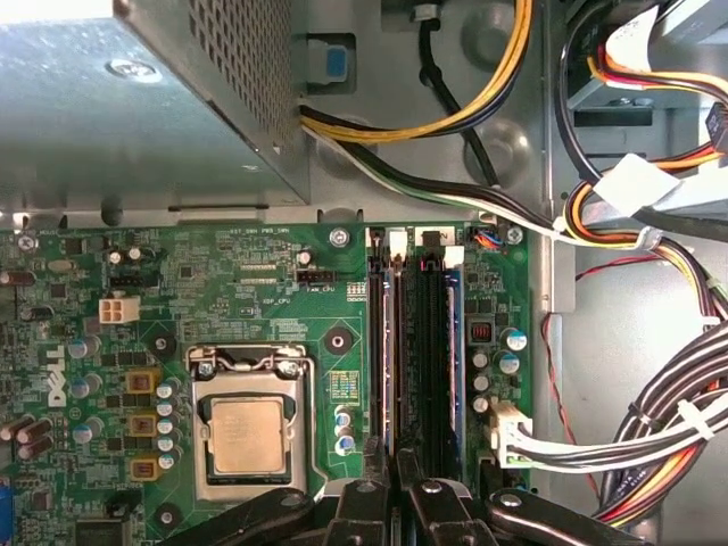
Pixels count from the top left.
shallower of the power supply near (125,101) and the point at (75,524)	the power supply near (125,101)
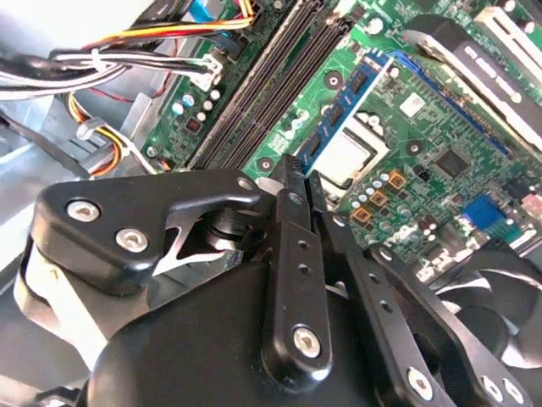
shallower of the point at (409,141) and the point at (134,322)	the point at (134,322)
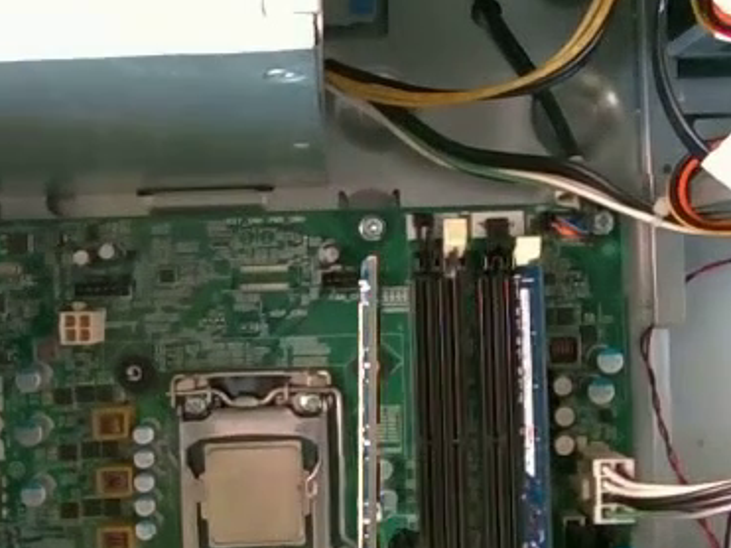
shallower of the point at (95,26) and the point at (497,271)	the point at (95,26)
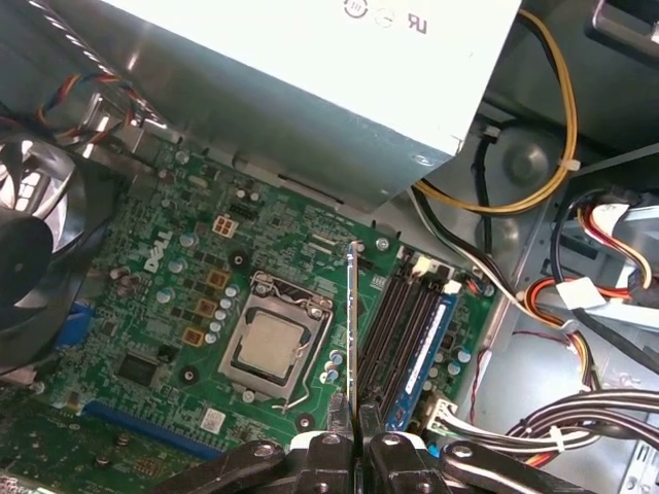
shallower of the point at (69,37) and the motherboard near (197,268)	the point at (69,37)
